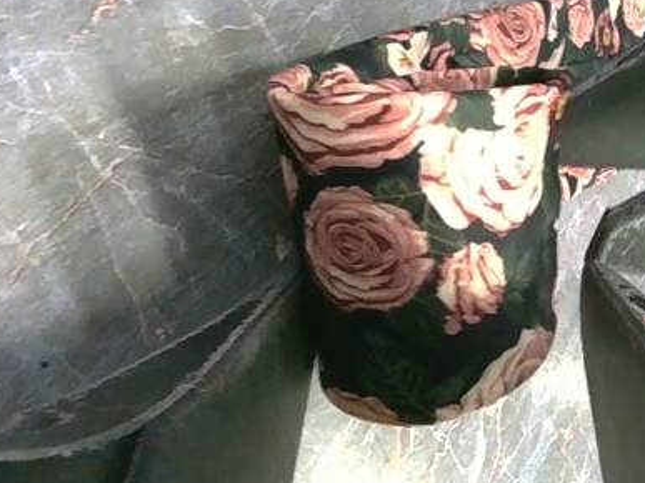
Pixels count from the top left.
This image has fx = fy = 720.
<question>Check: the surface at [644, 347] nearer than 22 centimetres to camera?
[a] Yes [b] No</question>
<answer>[a] Yes</answer>
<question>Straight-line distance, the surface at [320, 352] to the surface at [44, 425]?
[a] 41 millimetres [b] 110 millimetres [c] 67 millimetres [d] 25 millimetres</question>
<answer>[c] 67 millimetres</answer>
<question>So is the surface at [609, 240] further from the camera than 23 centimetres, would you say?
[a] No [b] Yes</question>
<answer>[a] No</answer>
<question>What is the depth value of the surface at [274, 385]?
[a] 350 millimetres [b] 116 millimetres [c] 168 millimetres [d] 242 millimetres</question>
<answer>[b] 116 millimetres</answer>
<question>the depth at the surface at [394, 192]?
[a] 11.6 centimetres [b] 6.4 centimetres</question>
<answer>[a] 11.6 centimetres</answer>
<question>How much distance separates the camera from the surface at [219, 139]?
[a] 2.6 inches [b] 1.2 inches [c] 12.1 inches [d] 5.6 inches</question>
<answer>[d] 5.6 inches</answer>
